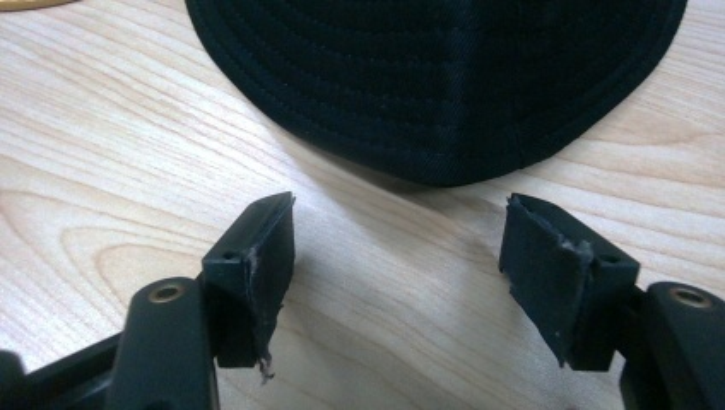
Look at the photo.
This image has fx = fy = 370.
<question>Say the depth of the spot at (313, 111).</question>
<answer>0.120 metres</answer>
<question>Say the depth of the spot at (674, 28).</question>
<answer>0.152 metres</answer>
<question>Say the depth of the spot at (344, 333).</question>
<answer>0.098 metres</answer>
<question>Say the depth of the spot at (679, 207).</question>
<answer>0.116 metres</answer>
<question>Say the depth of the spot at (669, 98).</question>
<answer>0.139 metres</answer>
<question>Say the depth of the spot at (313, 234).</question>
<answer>0.112 metres</answer>
